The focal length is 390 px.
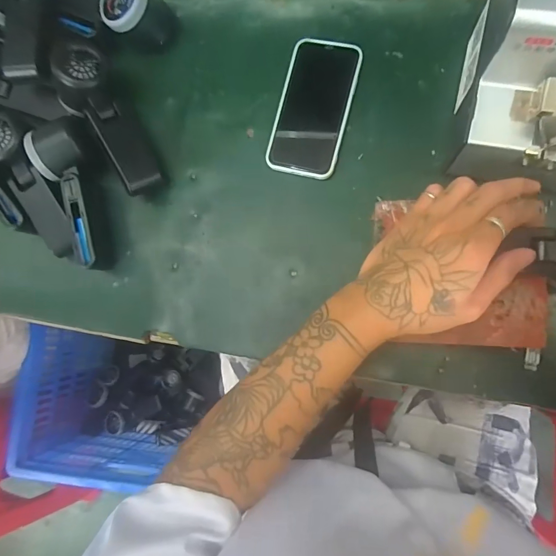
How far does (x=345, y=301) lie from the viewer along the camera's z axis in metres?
0.322

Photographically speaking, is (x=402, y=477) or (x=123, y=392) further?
(x=123, y=392)

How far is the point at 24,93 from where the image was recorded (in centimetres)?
46.4

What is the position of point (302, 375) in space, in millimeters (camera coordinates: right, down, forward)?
(20, 77, 313)

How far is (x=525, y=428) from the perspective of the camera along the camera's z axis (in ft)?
1.704

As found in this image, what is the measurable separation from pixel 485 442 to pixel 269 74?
1.715ft

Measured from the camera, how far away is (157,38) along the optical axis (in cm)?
44.3

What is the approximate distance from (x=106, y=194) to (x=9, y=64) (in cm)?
15.9

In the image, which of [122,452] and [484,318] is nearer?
[484,318]

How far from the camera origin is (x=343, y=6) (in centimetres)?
42.0

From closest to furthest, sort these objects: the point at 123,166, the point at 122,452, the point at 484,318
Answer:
the point at 484,318 < the point at 123,166 < the point at 122,452

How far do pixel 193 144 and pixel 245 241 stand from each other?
0.126m

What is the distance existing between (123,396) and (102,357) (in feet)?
0.381

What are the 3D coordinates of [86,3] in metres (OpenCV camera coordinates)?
(-0.224, -0.322, 0.462)

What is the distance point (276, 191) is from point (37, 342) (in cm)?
69.6

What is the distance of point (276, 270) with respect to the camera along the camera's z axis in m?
0.415

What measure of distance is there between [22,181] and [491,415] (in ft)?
2.083

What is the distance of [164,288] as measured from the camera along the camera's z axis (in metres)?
0.432

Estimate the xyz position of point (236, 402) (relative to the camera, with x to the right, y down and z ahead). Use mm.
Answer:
(-34, 104, 330)

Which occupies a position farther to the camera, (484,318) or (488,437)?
(488,437)

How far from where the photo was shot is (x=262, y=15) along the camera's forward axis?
434mm

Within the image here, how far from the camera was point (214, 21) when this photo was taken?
44.6 cm

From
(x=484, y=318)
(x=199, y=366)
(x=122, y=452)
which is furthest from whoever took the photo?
(x=199, y=366)
